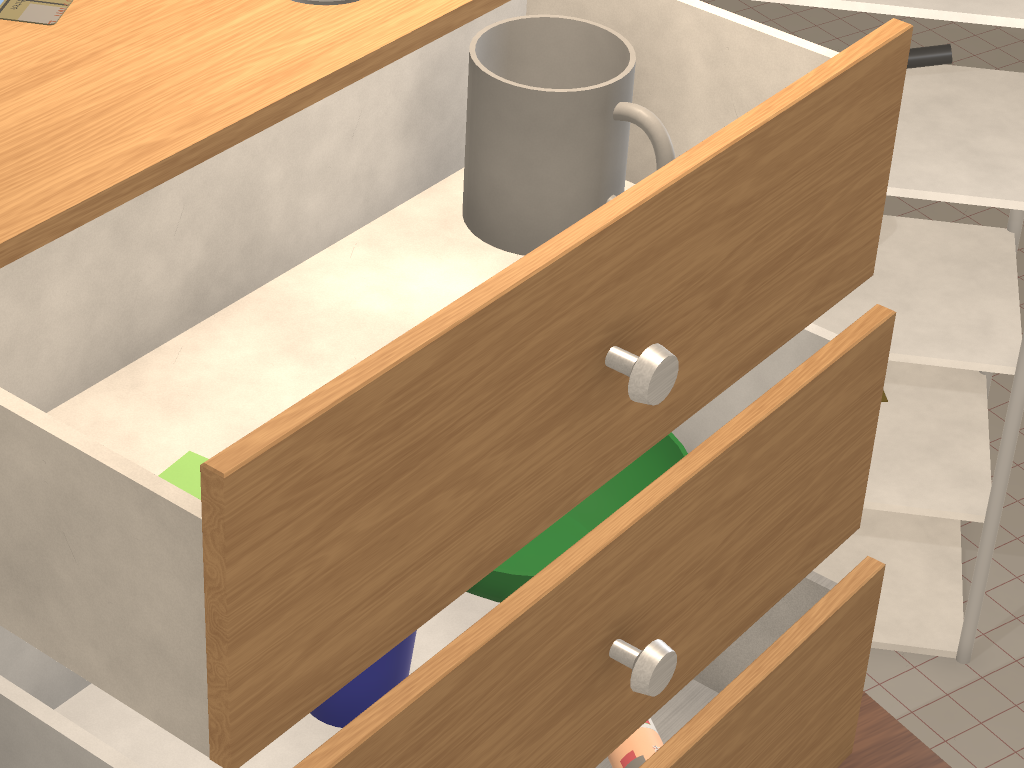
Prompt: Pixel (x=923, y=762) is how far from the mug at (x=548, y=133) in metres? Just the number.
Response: 0.49

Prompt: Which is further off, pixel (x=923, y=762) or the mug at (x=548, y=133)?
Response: pixel (x=923, y=762)

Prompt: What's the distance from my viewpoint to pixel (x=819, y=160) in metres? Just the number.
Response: 1.16

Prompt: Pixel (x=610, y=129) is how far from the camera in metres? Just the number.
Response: 1.23

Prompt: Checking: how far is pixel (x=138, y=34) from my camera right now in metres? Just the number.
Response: 1.10

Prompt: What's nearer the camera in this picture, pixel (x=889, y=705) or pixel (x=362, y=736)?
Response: pixel (x=362, y=736)

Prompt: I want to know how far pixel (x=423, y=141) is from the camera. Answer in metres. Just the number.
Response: 1.29

